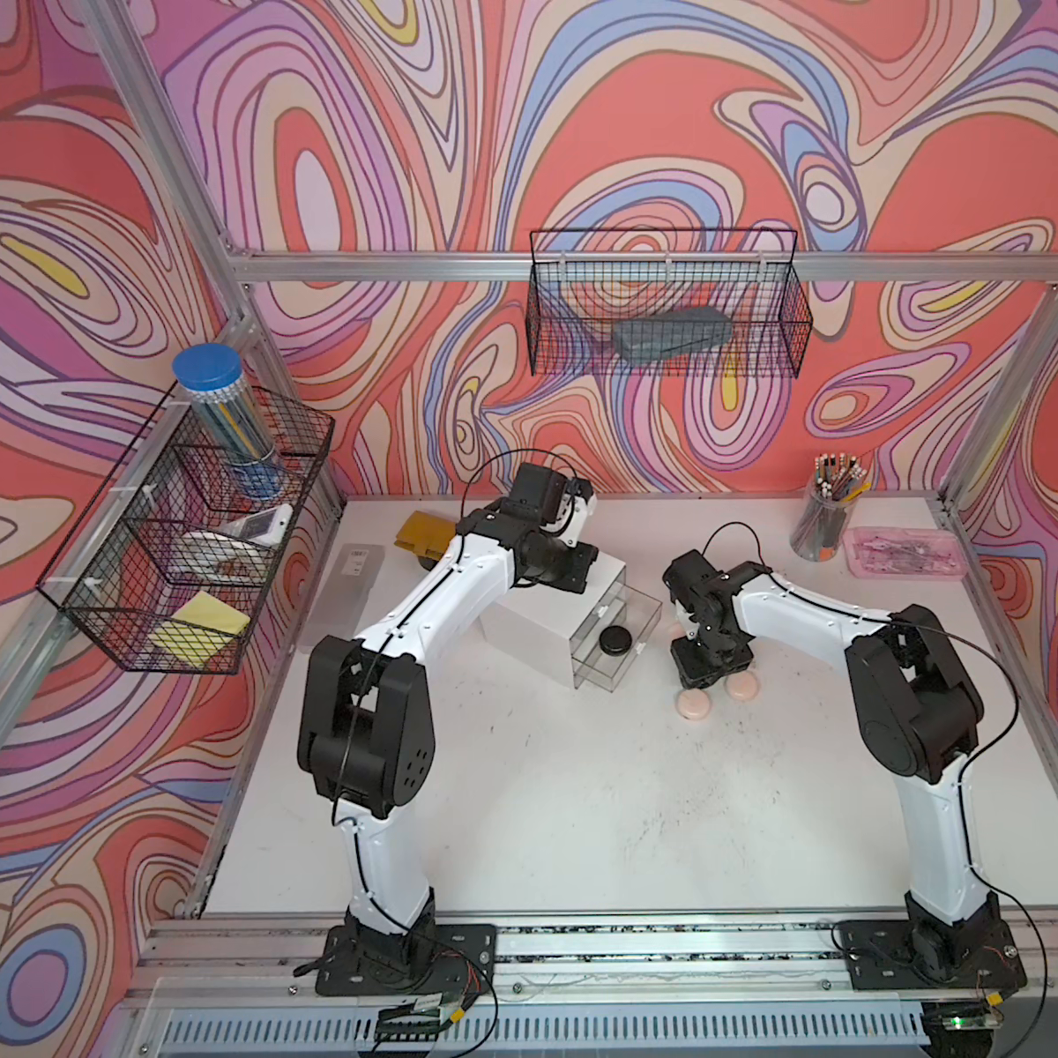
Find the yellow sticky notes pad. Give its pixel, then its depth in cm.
(204, 628), 64.0 cm
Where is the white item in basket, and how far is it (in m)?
(265, 527), 0.742 m
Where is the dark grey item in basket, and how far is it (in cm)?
(663, 331), 89.6 cm
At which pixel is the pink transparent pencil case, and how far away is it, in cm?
(874, 552), 113.9 cm
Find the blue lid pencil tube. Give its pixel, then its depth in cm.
(213, 377), 71.1 cm
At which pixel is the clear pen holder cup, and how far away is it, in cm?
(823, 532), 110.1 cm
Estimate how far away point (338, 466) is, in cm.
120.1
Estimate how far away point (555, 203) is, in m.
0.873
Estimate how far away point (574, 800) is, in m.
0.872
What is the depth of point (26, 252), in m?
0.613
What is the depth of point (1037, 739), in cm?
94.1
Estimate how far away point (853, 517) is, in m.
1.071
